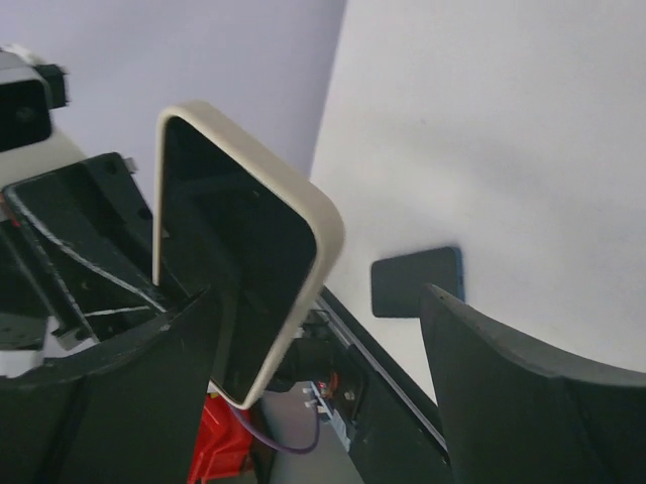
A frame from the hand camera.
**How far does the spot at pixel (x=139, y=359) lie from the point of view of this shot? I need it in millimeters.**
approximately 83 millimeters

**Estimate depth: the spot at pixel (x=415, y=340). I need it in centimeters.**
approximately 43.2 centimeters

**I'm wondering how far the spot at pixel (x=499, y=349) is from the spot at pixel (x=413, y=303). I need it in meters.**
approximately 0.352 meters

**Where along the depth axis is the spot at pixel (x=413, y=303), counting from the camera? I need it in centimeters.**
approximately 43.0 centimeters

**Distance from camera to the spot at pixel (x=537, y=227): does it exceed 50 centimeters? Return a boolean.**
false

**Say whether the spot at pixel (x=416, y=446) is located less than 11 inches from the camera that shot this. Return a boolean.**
false

